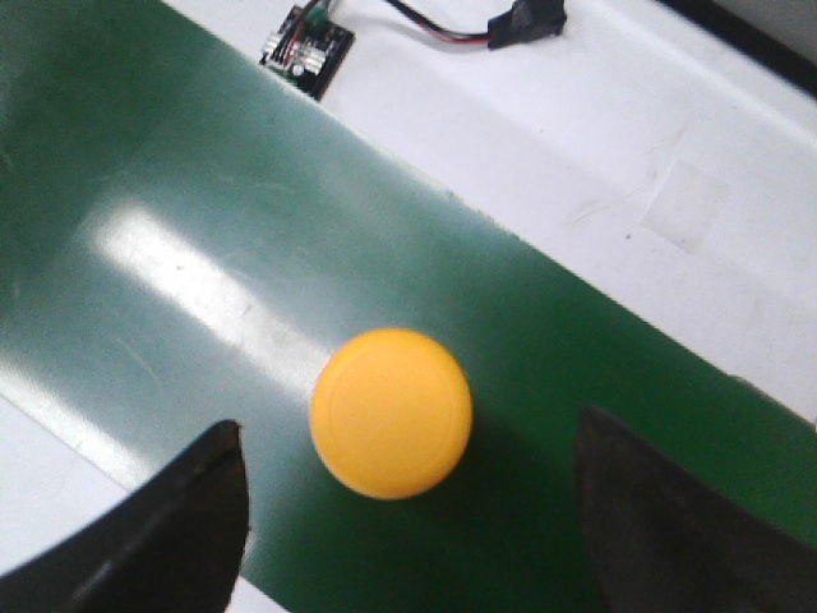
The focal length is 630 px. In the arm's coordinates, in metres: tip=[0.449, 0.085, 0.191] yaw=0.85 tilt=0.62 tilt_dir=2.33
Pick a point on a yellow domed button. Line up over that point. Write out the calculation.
Yellow domed button: at (389, 420)
Where the gripper would land: (412, 463)
Error right in the picture ~ -0.006 m
Error up in the picture ~ 0.010 m
Picture right, in the arm's axes = (cos(yaw), sin(yaw)) = (cos(0.85), sin(0.85)) = (0.660, 0.751)
Picture up, in the arm's axes = (-sin(yaw), cos(yaw)) = (-0.751, 0.660)
Move = error right * picture right + error up * picture up = -0.006 * (0.660, 0.751) + 0.010 * (-0.751, 0.660) = (-0.011, 0.002) m
Target = tip + move = (0.449, 0.085) + (-0.011, 0.002) = (0.438, 0.087) m
Distance to move = sqrt((-0.011)**2 + 0.002**2) = 0.011 m
Lined up before moving (within 0.02 m)? 0.011 < 0.02, so yes
